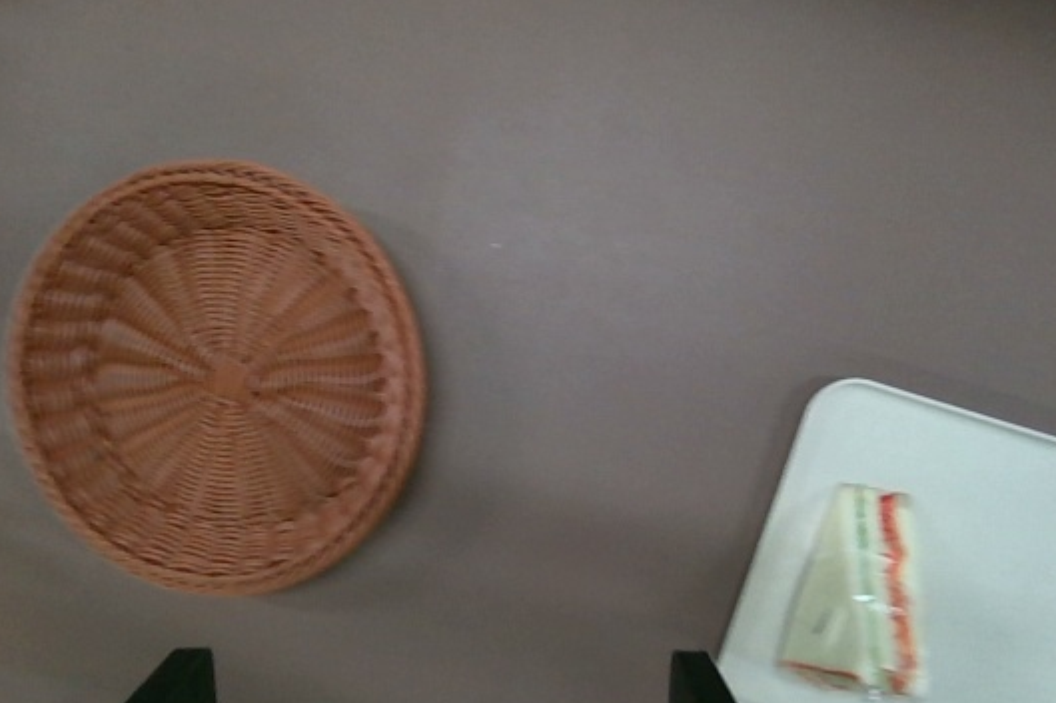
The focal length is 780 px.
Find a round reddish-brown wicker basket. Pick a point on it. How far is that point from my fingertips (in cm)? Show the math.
Where the fingertips would meet: at (449, 661), depth ≈ 16.3 cm
Round reddish-brown wicker basket: at (218, 372), depth ≈ 56.0 cm
Ahead = object depth − fingertip depth = 56.0 − 16.3 = 39.7 cm
Right of the fingertips ≈ -19.6 cm
Down from the fingertips ≈ -8.2 cm
Total distance = √(ahead² + right² + down²) = √(39.7² + (-19.6)² + (-8.2)²) = 45.0 cm
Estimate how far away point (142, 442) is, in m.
0.568
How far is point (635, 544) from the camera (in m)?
0.563
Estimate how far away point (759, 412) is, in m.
0.547
